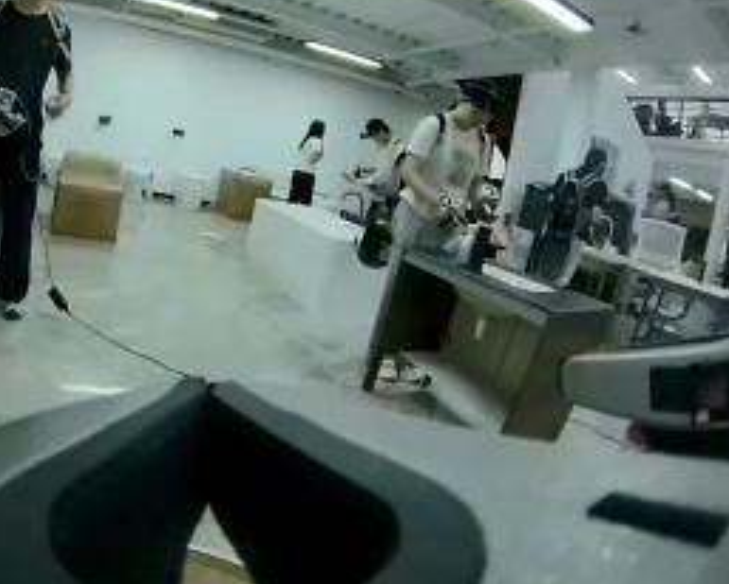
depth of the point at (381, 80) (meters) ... 5.306
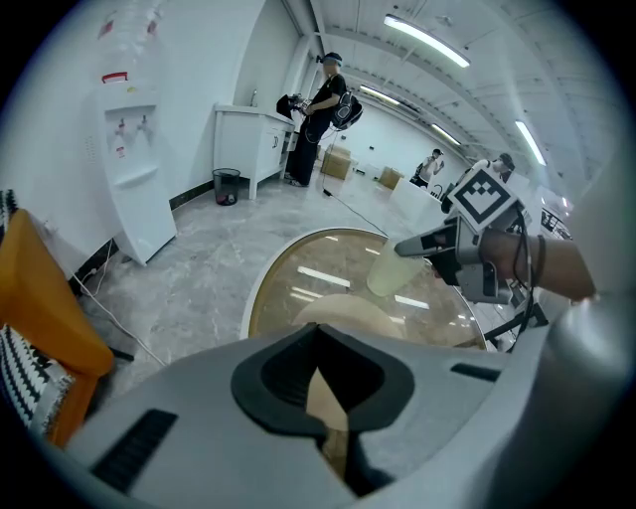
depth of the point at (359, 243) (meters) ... 0.474
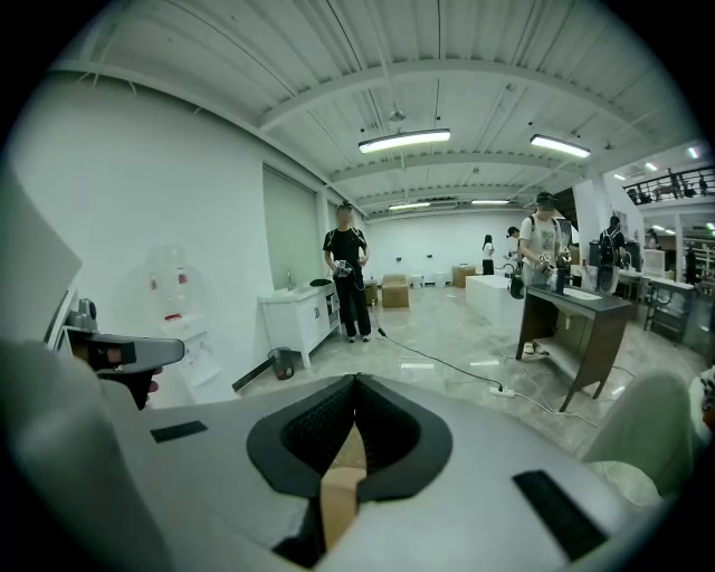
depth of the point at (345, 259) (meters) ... 2.030
